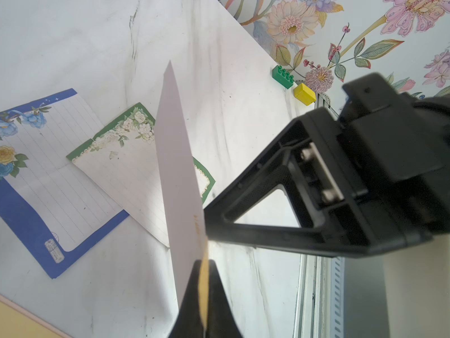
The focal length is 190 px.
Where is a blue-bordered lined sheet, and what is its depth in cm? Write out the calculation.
Location: (56, 164)
Edge pixels: (2, 111), (105, 235)
Apparent size = sqrt((105 - 2)^2 + (235 - 111)^2) = 161 px
Actual size: about 16.8 cm
Distance from the camera = focal length * actual size / apparent size = 190 * 16.8 / 161 = 19.8 cm
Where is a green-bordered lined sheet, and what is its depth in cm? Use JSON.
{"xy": [125, 169], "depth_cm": 24.9}
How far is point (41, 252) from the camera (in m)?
0.184
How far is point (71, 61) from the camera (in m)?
0.261
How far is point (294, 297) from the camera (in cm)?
32.2
